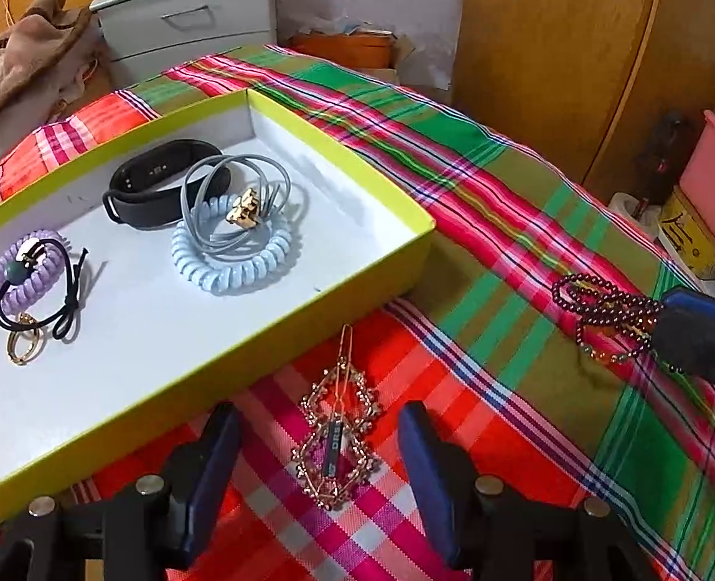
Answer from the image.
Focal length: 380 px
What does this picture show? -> A gripper is poised around an ornate metallic hair clip on a colourful cloth, beside a shallow box holding hair ties and other small accessories.
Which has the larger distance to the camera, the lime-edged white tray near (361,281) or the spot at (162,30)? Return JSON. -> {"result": "spot at (162,30)"}
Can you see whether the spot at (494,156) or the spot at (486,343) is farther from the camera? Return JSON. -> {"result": "spot at (494,156)"}
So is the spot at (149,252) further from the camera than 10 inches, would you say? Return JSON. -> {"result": false}
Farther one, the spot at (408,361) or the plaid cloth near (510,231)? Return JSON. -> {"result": "plaid cloth near (510,231)"}
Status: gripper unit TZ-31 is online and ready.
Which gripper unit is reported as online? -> The gripper unit reported online is TZ-31.
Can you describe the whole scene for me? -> A brightly coloured cloth covers the surface, with a shallow white box edged in yellow-green on the left holding coiled hair ties, a black band and a ring. A decorative metallic clip lies between two dark gripper fingers, and a string of dark beads sits off to the right. Behind are a pale drawer unit, a brown wooden panel and some household clutter.
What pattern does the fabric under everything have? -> Multicoloured plaid
